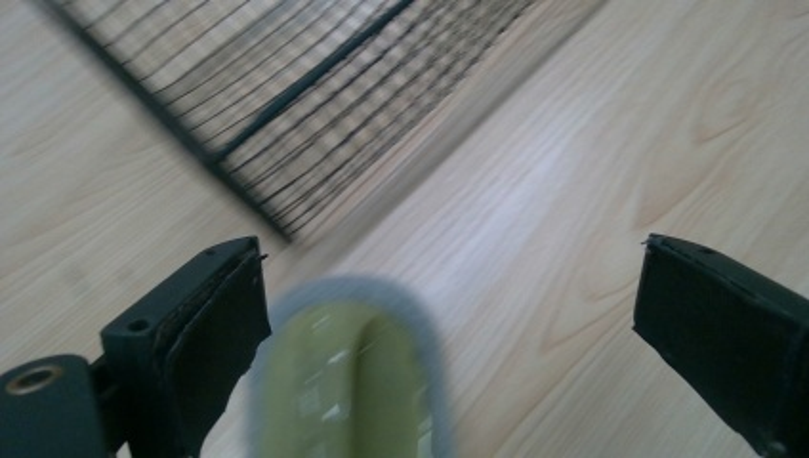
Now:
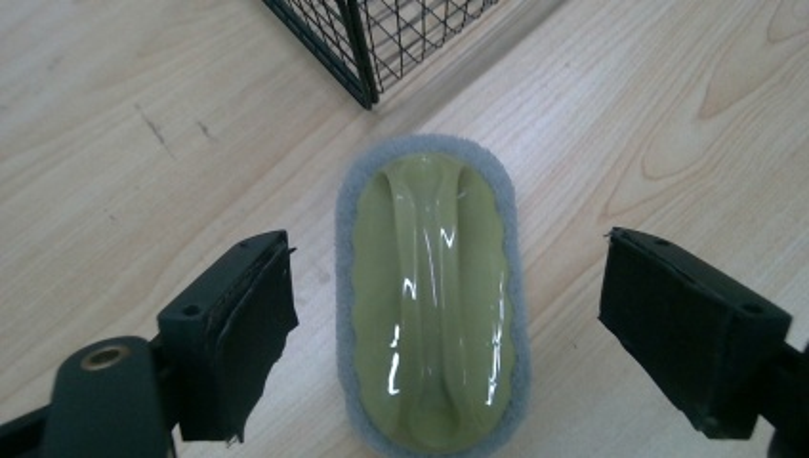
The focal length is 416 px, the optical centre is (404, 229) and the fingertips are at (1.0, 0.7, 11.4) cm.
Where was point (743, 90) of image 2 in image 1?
[679, 193]
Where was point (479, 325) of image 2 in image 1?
out of view
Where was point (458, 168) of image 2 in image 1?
[365, 321]
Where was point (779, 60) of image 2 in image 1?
[712, 158]
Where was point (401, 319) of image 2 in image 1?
out of view
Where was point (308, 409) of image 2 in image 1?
out of view
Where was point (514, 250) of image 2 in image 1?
[444, 398]
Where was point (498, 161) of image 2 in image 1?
[422, 296]
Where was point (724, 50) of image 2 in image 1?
[652, 154]
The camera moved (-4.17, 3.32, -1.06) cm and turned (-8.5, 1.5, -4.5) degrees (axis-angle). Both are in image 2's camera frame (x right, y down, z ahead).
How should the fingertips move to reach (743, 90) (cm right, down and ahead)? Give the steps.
Same point in image 1: (679, 193)
Lens distortion: small
Corrected for the turn = (679, 193) rotated by (8.5, -1.5, 4.5) degrees = (673, 152)
Parallax in x = 673 - 743 = -70 px
Pixels from centre = 673 - 404 = 269 px
Depth = (focal length × move right - pixels from centre × move ahead) / parallax = (416 × (-4.17) - 269 × (-1.06)) / (-70) = (-1734.72 - (-285.14)) / (-70) = -1449.58 / (-70) = 20.7 cm
Right of the camera ≈ 17.1 cm
Down from the camera ≈ -7.0 cm
From the fingertips = (right, down, depth) - fingertips = (17.1, -7.0, 20.7) - (1.0, 0.7, 11.4) = (16.1, -7.7, 9.3) cm
Between the fingers? no
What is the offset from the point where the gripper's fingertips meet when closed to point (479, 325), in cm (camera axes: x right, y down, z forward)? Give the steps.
Same point in image 1: out of view, so can't triangulate
Estimated depth ≈ 15.3 cm
Right of the camera = (x - centre x) × depth / focal length = (479 - 404) × 15.3 / 416 = 2.8 cm
Down from the camera = (y - centre y) × depth / focal length = (325 - 229) × 15.3 / 416 = 3.5 cm
From the fingertips = (right, down, depth) - fingertips = (2.8, 3.5, 15.3) - (1.0, 0.7, 11.4) = (1.8, 2.8, 3.9) cm
Between the fingers? no
